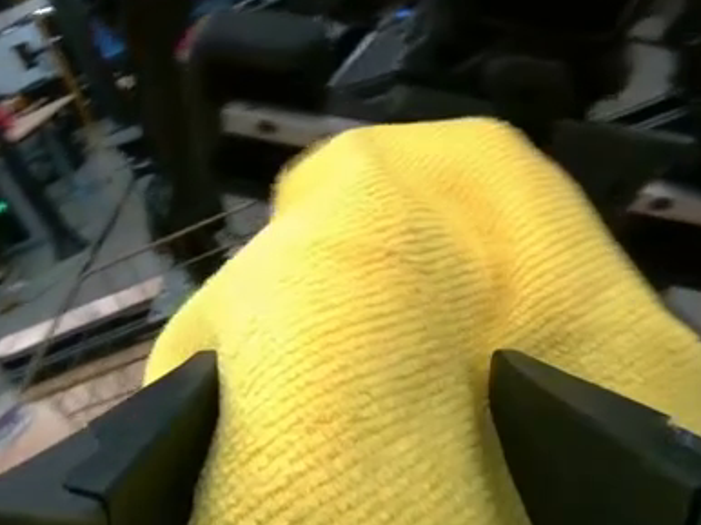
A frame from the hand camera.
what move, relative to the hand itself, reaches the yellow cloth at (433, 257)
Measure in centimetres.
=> The fingertips will meet the yellow cloth after a gripper-frame move of 1.3 centimeters to the right, 2.4 centimeters up and 0.5 centimeters forward.
